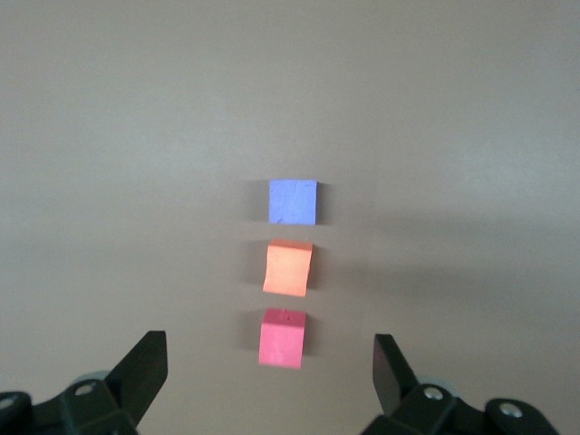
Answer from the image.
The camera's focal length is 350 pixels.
**Question:** Before I pick it up, is the purple-blue cube seen at (x=293, y=197) wider than 3 cm?
**Answer:** Yep

**Question:** gripper aperture needed for the pinkish-red cube seen at (x=283, y=325)?
**Answer:** 5.8 cm

